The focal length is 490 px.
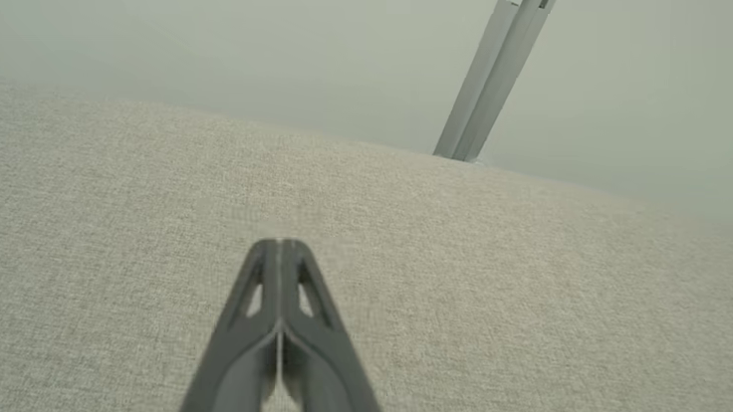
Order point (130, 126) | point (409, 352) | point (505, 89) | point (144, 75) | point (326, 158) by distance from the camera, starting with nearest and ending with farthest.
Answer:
1. point (409, 352)
2. point (130, 126)
3. point (326, 158)
4. point (144, 75)
5. point (505, 89)

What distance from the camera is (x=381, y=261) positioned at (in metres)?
0.288

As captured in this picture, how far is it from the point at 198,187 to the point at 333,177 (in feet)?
0.336

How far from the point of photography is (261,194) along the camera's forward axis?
0.308 m

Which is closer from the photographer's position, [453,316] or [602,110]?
[453,316]

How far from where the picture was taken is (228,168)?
0.326m

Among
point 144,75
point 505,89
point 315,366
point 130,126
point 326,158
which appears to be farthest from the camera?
point 505,89

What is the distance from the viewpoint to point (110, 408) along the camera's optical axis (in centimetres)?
16.4

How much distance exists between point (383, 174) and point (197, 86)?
417 mm

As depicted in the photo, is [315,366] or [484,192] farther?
[484,192]

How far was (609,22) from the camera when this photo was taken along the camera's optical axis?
72.1 centimetres

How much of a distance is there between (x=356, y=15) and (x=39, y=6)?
43.2cm

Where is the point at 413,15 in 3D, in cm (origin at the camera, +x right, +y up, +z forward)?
(5.9, 25.1, 67.4)

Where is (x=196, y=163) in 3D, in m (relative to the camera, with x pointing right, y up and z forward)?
(-0.115, 0.030, 0.319)

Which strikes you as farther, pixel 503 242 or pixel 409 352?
pixel 503 242

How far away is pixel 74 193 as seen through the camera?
0.837 feet

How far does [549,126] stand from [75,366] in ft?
2.475

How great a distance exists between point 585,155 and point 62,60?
2.624ft

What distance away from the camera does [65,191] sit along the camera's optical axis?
25.5 centimetres

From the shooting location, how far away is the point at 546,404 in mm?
238

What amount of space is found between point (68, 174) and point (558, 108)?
696mm

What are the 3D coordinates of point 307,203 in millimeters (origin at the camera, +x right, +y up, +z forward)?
(-38, 2, 316)

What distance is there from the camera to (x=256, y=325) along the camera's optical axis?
0.252 ft
